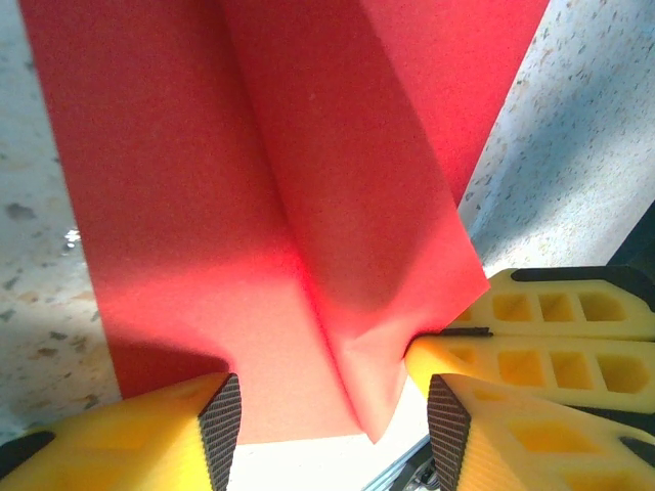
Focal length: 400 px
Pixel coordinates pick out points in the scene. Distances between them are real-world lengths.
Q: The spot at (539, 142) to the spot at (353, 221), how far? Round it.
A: Somewhere around 9 centimetres.
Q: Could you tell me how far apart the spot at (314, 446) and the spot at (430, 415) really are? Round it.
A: Straight line: 9 centimetres.
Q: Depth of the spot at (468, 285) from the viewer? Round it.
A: Its depth is about 11 centimetres.
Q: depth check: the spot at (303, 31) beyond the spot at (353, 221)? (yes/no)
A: No.
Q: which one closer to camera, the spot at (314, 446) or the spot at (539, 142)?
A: Should be the spot at (539, 142).
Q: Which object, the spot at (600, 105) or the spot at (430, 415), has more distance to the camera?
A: I think the spot at (600, 105).
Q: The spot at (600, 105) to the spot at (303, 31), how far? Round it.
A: Close to 15 centimetres.
